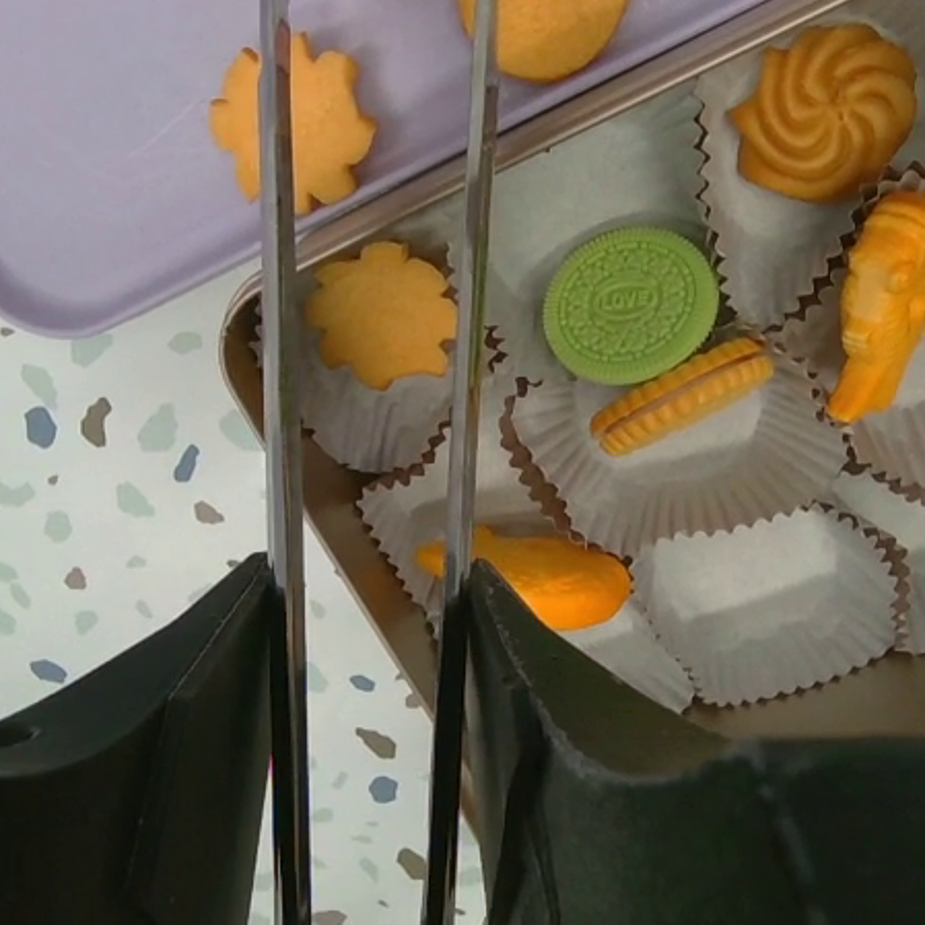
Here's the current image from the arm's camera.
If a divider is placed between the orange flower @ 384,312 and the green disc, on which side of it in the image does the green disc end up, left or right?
Right.
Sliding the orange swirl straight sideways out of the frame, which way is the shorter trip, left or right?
Right.
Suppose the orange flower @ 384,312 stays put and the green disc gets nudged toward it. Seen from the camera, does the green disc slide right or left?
Left.
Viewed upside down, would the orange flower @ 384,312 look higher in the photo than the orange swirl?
Yes.
